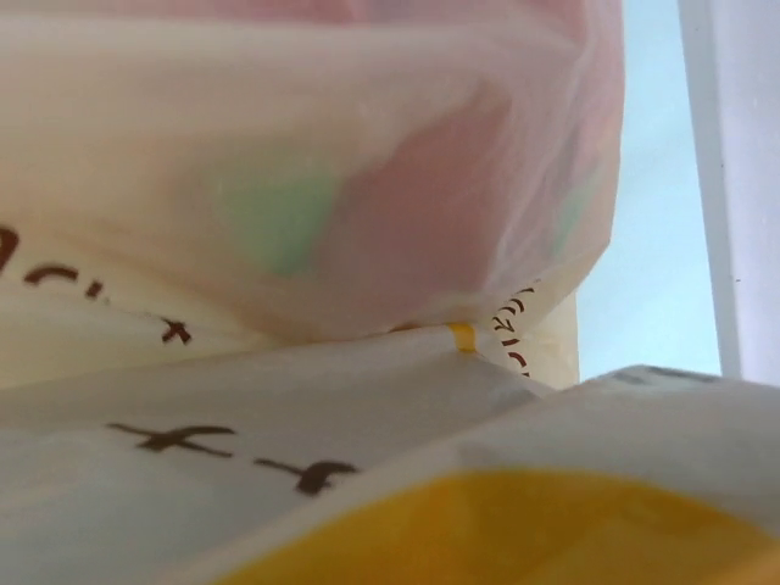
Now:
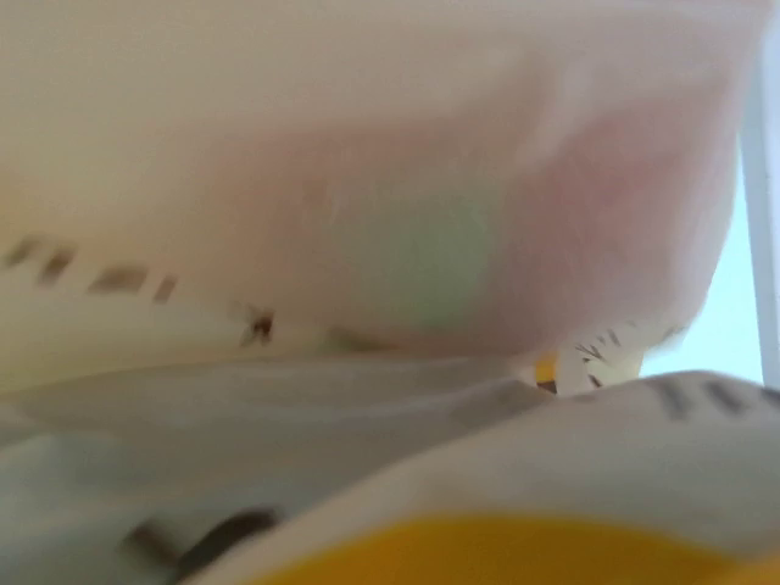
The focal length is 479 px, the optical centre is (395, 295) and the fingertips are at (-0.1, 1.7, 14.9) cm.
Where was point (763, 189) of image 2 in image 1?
[718, 175]
